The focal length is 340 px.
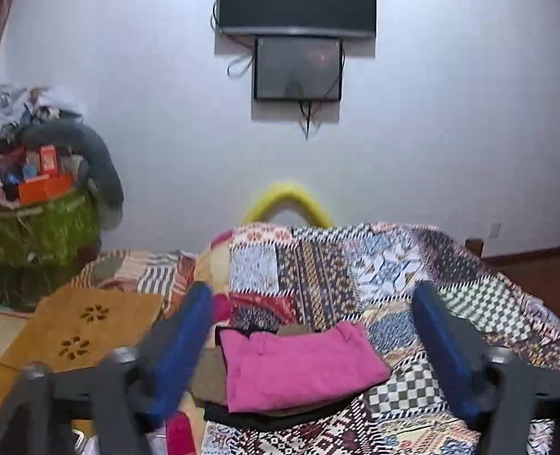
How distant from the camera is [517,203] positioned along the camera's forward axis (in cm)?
174.5

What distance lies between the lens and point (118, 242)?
1746 millimetres

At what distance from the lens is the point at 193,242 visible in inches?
69.08

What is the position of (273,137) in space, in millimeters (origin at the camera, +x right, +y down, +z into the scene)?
(-36, -424, 1582)

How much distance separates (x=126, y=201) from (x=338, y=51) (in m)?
1.290

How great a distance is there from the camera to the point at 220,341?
0.593m

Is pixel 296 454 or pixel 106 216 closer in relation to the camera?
pixel 296 454

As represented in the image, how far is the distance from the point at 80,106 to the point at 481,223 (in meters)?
2.366

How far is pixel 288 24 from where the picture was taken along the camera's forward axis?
1.330 m

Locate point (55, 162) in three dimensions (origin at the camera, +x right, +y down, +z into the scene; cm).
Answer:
(-101.4, -26.0, 126.2)

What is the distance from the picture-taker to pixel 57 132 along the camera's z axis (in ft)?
4.276

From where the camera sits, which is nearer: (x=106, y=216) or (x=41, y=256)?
(x=41, y=256)

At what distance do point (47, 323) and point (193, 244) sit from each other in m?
1.108

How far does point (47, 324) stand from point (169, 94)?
1.206 m

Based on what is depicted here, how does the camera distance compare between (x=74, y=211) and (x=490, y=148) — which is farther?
(x=490, y=148)

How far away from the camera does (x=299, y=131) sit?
1574 mm

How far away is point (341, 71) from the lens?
1406 mm

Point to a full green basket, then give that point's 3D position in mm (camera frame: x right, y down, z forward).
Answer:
(34, 224), at (-1078, 13, 1203)
